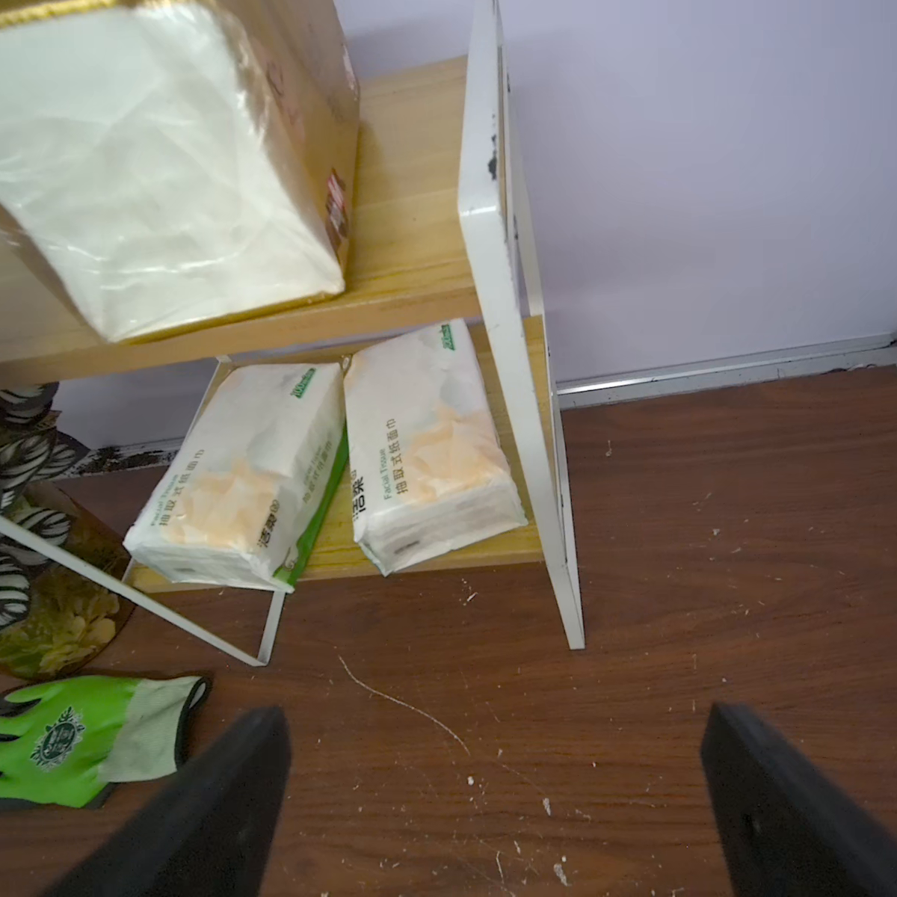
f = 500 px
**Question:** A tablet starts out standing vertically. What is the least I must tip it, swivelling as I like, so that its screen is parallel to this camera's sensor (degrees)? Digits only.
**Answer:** 49

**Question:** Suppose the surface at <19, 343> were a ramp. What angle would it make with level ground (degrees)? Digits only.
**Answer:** 4

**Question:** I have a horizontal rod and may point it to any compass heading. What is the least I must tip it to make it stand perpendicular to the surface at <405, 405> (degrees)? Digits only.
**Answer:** 86

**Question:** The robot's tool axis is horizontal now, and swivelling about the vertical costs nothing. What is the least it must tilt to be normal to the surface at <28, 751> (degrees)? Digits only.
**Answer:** 87

